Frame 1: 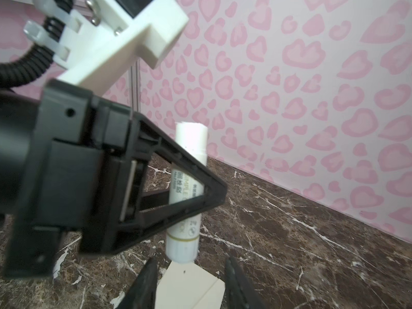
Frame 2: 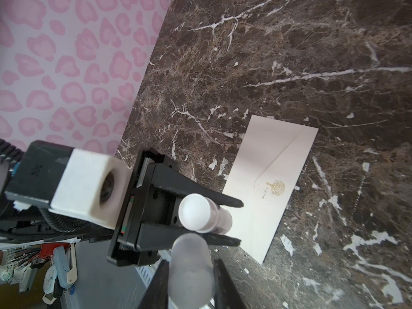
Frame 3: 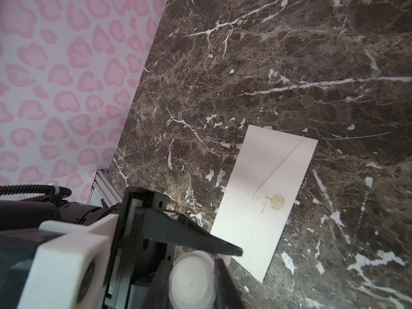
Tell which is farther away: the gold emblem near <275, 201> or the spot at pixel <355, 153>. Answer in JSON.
{"estimate": "gold emblem near <275, 201>"}

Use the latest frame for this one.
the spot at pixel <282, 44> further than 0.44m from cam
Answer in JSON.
{"estimate": false}

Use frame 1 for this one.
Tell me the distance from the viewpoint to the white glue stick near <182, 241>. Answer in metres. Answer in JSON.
{"estimate_m": 0.117}

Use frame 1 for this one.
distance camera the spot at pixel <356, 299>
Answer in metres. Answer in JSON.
{"estimate_m": 0.364}

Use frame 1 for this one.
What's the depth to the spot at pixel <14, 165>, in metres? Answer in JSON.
{"estimate_m": 0.062}

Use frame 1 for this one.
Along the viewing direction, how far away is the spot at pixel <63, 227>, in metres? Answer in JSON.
{"estimate_m": 0.056}

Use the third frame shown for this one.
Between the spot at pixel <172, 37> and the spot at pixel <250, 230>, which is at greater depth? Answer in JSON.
{"estimate": "spot at pixel <172, 37>"}

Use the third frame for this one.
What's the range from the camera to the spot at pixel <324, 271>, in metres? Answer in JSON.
{"estimate_m": 0.242}

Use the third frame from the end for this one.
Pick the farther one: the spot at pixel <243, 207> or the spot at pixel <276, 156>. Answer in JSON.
{"estimate": "spot at pixel <276, 156>"}

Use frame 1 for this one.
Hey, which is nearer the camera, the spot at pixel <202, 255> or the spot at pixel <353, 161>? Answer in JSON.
{"estimate": "spot at pixel <202, 255>"}

